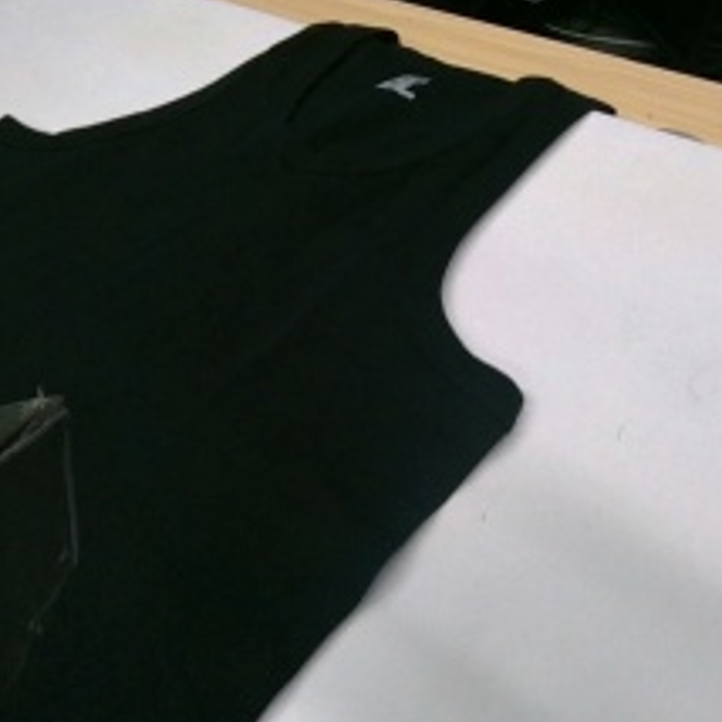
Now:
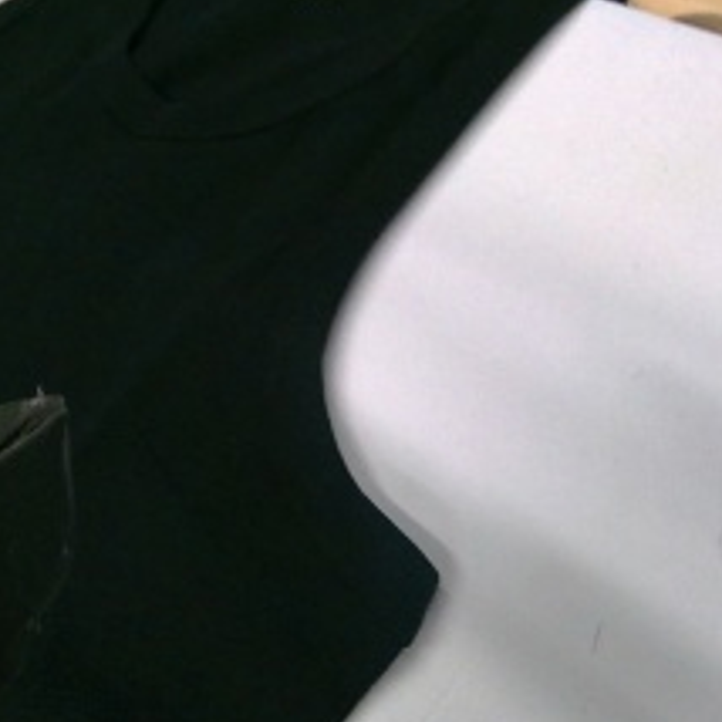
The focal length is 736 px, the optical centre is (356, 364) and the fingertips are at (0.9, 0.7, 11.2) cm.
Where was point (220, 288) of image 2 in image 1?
[368, 254]
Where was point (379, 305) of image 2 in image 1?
[471, 268]
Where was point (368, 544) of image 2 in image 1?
[477, 378]
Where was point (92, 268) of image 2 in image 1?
[276, 244]
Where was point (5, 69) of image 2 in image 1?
[199, 131]
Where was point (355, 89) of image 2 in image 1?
[445, 152]
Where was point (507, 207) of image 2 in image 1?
[548, 221]
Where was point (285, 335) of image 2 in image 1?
[414, 278]
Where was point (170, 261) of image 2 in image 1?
[331, 240]
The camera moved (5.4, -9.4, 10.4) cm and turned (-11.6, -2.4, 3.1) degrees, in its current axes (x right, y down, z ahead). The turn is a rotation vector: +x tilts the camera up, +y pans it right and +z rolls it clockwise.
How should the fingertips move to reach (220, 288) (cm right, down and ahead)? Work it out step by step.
Same point in image 1: (368, 254)
Lens distortion: small
With the camera's turn undone = (368, 254) rotated by (11.6, 2.4, -3.1) degrees = (390, 93)
Disparity in y = 93 - 288 = -195 px
Pixels from centre = 93 - 364 = -271 px
Depth = (focal length * move down - pixels from centre * move ahead) / disparity = (736 * (-9.4) - (-271) * 10.4) / (-195) = (-6918.4 - (-2818.4)) / (-195) = -4100 / (-195) = 21.0 cm
Right of the camera = (x - centre x) * depth / focal length = (220 - 356) * 21.0 / 736 = -3.9 cm
Down from the camera = (y - centre y) * depth / focal length = (288 - 364) * 21.0 / 736 = -2.2 cm
Offset = (right, down, depth) - fingertips = (-3.9, -2.2, 21.0) - (0.9, 0.7, 11.2) = (-4.8, -2.9, 9.8) cm
If I closed now, would that point be between the fingertips? no
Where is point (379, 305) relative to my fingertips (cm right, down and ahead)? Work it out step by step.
Same point in image 1: (471, 268)
Lens distortion: small
With the camera's turn undone = (471, 268) rotated by (11.6, 2.4, -3.1) degrees = (500, 101)
Disparity in y = 101 - 305 = -204 px
Pixels from centre = 101 - 364 = -263 px
Depth = (focal length * move down - pixels from centre * move ahead) / disparity = (736 * (-9.4) - (-263) * 10.4) / (-204) = (-6918.4 - (-2735.2)) / (-204) = -4183.2 / (-204) = 20.5 cm
Right of the camera = (x - centre x) * depth / focal length = (379 - 356) * 20.5 / 736 = 0.6 cm
Down from the camera = (y - centre y) * depth / focal length = (305 - 364) * 20.5 / 736 = -1.6 cm
Offset = (right, down, depth) - fingertips = (0.6, -1.6, 20.5) - (0.9, 0.7, 11.2) = (-0.3, -2.3, 9.3) cm
If I closed now, would that point be between the fingertips? no
